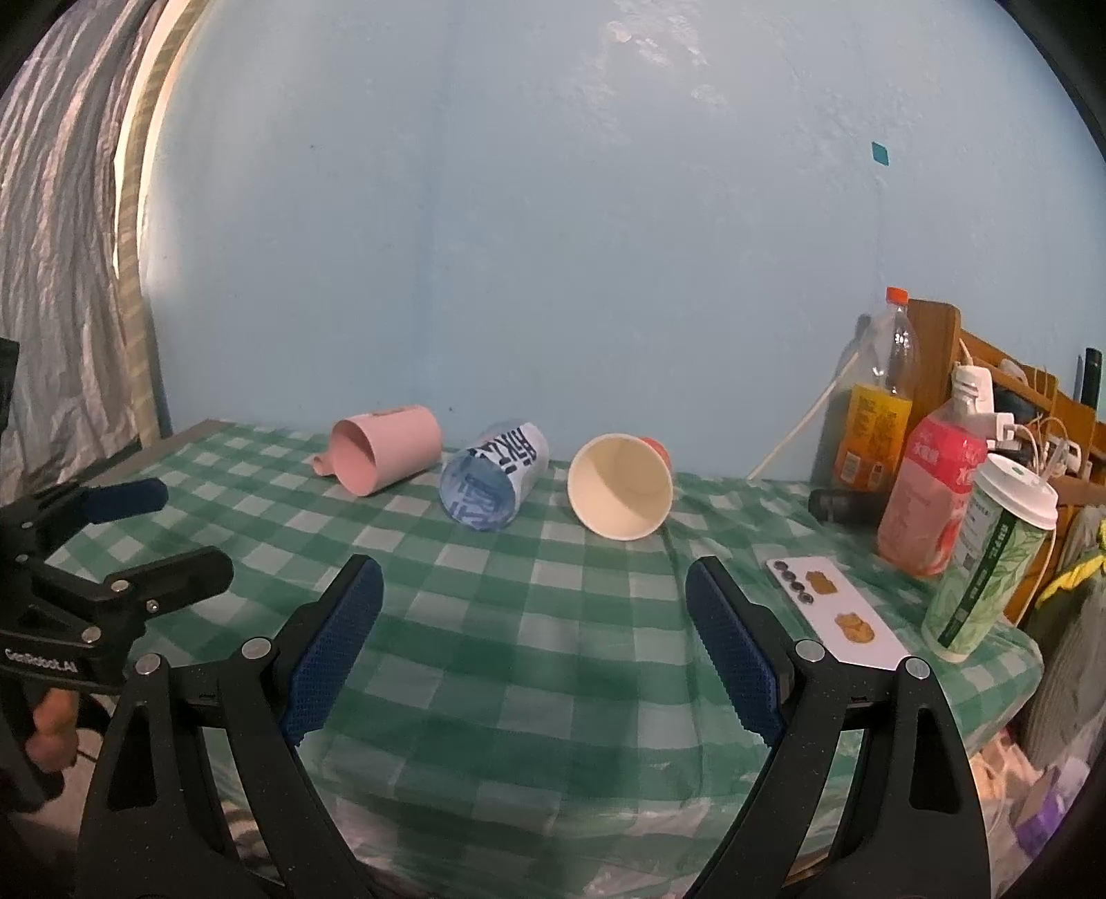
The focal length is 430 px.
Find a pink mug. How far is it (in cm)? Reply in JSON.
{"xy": [374, 451], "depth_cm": 34.9}
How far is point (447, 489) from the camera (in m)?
0.343
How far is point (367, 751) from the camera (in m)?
0.148
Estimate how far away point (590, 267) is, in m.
0.433
